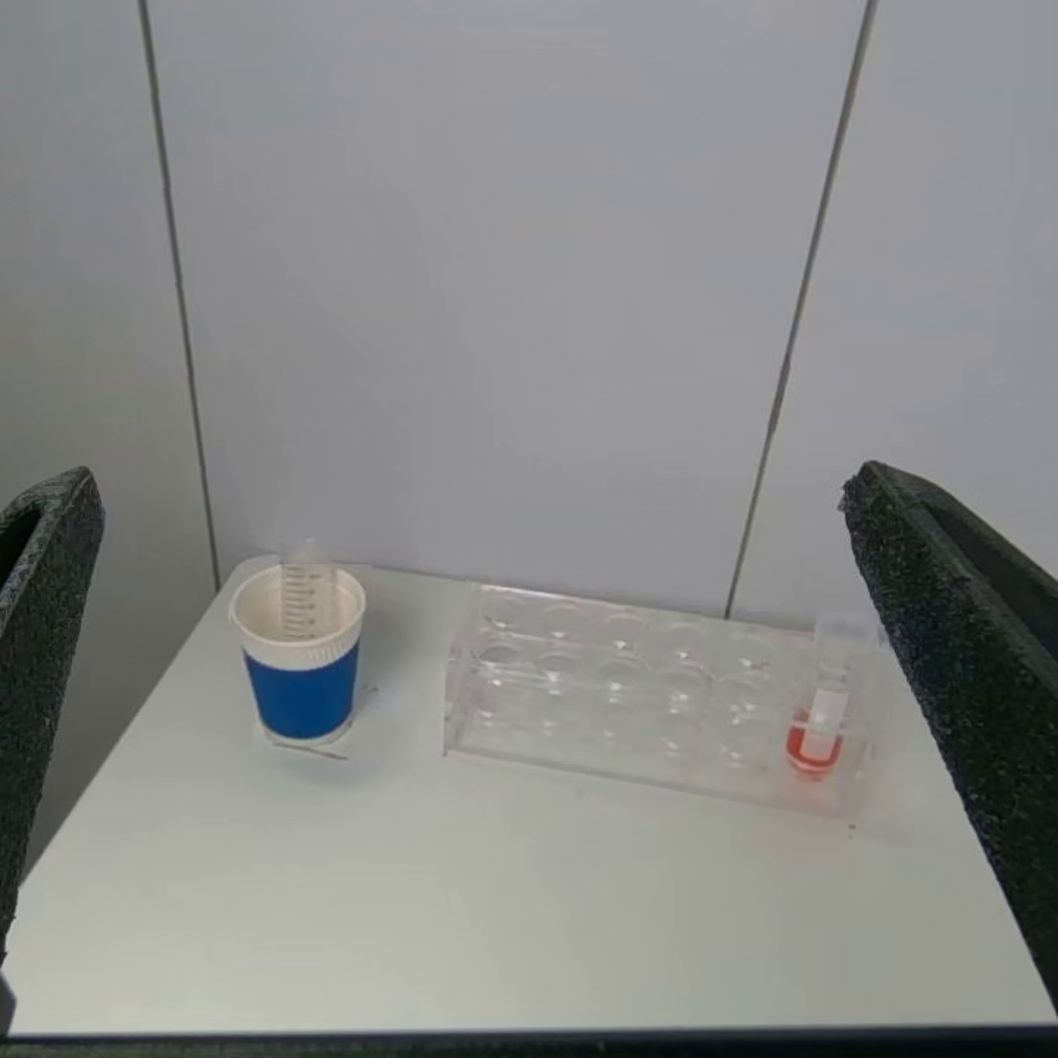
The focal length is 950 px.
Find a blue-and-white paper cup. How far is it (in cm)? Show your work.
Pixel: (304, 670)
Edges: (245, 653), (358, 658)
Span in pixels = √((358 − 245)² + (658 − 653)²) = 113 px
Actual span ≈ 6.7 cm
Distance from the camera = focal length × actual span / span in pixels = 950 × 6.7 / 113 = 56.3 cm
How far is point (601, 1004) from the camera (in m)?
0.456
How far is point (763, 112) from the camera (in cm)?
51.6
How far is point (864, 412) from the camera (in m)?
0.594
